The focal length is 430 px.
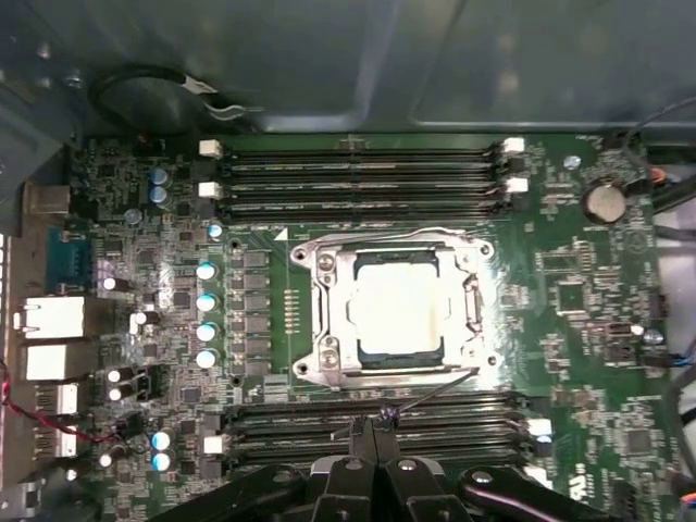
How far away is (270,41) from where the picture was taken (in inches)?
6.06

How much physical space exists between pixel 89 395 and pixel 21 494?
0.142ft

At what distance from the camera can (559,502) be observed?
0.096m

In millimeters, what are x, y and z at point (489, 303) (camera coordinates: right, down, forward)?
(73, 19, 220)

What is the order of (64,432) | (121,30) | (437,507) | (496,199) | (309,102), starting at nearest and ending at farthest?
(437,507) < (121,30) < (64,432) < (309,102) < (496,199)

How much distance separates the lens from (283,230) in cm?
21.7

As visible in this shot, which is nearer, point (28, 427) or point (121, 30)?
point (121, 30)

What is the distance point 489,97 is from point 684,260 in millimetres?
158

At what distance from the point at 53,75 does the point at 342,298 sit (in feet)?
0.479

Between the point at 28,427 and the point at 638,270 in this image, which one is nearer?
the point at 28,427

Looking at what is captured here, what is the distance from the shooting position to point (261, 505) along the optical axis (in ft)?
0.321

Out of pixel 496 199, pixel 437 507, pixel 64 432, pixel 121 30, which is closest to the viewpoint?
pixel 437 507

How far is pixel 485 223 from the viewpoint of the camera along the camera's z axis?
0.225m

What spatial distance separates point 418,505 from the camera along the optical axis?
90 mm

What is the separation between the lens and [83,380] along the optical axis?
7.66 inches

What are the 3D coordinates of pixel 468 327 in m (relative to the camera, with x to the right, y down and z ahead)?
(0.060, 0.030, 0.213)

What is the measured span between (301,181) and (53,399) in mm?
150

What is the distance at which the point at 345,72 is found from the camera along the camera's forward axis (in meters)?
0.175

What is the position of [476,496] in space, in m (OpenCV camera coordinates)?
(0.031, 0.055, 0.103)

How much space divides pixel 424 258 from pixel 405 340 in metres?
0.042

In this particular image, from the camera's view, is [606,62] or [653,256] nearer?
[606,62]

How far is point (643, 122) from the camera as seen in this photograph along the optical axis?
21.0 centimetres

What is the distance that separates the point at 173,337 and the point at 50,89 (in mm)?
115
